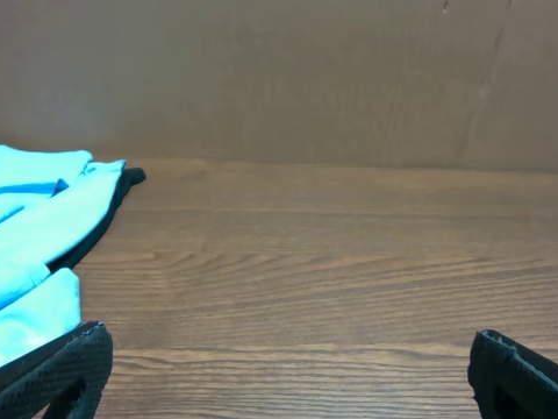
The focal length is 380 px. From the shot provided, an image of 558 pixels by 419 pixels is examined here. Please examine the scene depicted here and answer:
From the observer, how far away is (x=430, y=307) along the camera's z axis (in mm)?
346

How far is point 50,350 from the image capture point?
0.250 feet

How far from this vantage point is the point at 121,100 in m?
0.560

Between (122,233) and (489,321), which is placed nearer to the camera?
(489,321)

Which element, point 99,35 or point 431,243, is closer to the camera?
point 431,243

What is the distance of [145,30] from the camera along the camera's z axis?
51.1 cm

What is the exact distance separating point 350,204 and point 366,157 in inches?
6.17

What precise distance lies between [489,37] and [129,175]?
1.815 feet

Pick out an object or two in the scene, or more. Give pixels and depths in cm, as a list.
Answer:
- brown wall [292, 82]: 55.8 cm

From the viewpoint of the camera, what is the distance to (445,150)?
25.09 inches

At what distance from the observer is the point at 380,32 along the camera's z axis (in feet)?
1.734

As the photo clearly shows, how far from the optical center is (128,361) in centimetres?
28.1

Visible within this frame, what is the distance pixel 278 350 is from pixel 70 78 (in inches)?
19.01

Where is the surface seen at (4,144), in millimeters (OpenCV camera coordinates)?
(-418, -98, 586)

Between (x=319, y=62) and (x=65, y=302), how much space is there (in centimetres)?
43.8

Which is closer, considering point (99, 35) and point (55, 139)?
point (99, 35)

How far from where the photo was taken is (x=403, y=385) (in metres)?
0.275

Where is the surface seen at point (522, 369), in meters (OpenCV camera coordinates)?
(0.049, 0.032, 0.073)
